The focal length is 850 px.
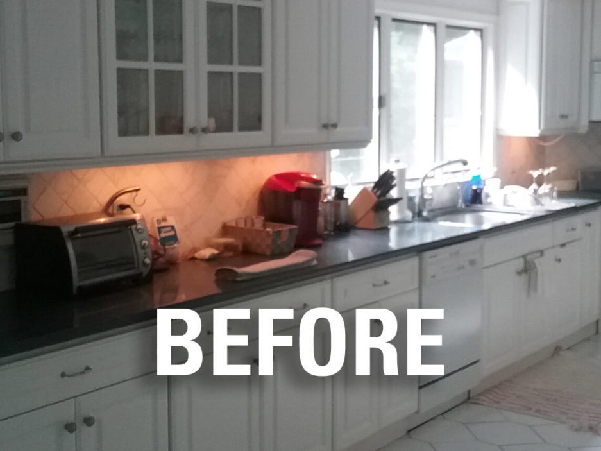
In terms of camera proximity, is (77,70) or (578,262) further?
(578,262)

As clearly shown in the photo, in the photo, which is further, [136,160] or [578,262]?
[578,262]

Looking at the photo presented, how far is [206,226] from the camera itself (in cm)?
377

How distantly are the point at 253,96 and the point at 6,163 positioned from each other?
124cm

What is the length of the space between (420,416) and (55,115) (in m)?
2.44

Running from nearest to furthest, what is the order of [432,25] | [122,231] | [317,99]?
[122,231]
[317,99]
[432,25]

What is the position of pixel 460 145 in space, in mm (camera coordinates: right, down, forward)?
(1065, -535, 5650)

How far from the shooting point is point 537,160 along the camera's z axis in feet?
20.9

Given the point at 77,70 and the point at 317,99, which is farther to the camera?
the point at 317,99

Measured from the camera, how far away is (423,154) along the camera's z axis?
5251 mm

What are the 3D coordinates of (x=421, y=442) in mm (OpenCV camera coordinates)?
(574, 1036, 4036)

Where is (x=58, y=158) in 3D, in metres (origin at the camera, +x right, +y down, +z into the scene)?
(-0.78, -0.22, 2.74)

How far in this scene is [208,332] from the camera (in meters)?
2.92

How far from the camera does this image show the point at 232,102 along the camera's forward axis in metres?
3.43

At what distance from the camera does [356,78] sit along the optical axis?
408cm

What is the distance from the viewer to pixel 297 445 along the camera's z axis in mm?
3352

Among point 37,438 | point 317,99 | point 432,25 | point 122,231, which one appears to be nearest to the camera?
point 37,438

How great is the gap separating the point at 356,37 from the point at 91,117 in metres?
1.65

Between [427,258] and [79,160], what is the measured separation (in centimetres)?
183

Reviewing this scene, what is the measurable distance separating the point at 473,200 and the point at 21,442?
3.77m

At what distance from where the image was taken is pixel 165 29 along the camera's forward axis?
3.10m

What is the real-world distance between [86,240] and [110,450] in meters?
0.71

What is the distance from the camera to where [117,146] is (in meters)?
2.94
